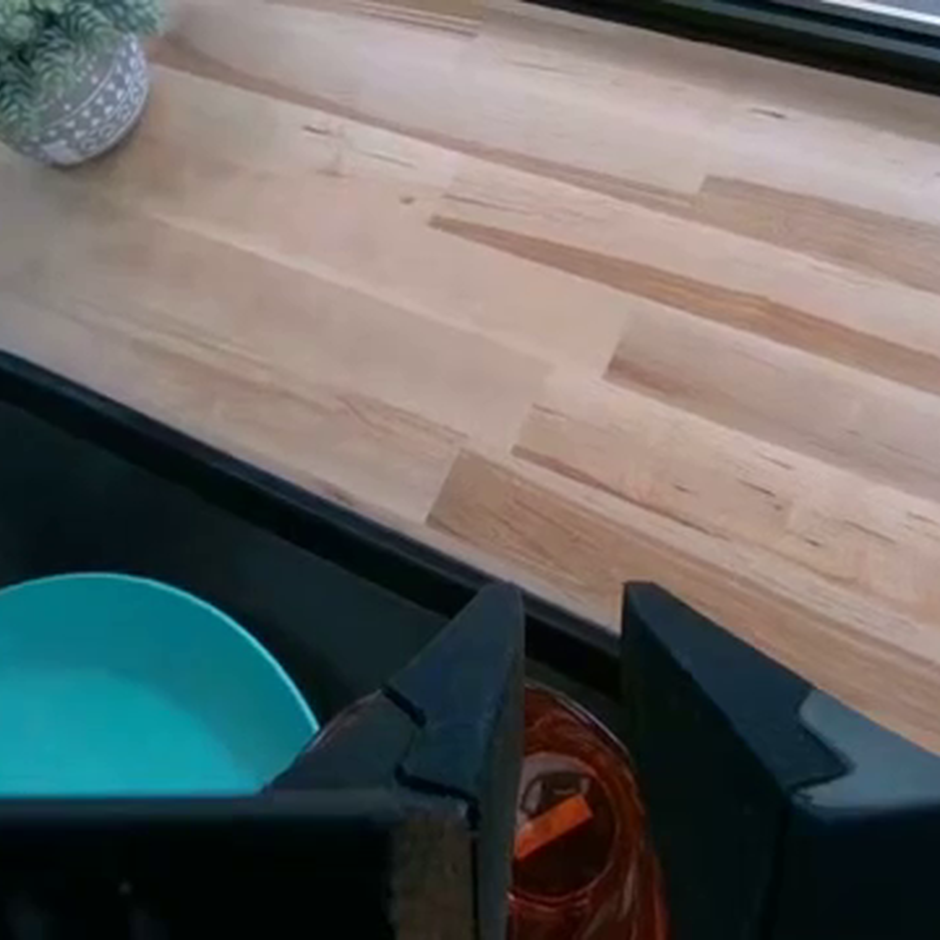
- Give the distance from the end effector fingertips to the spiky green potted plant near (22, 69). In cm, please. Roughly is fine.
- My estimate: 41 cm.
